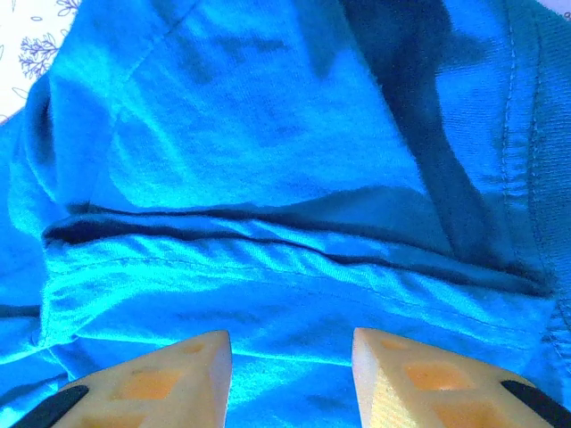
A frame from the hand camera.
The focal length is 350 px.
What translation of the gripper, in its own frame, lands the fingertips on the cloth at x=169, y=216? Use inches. Left by 1.5 inches, up by 0.9 inches, forward by 1.2 inches
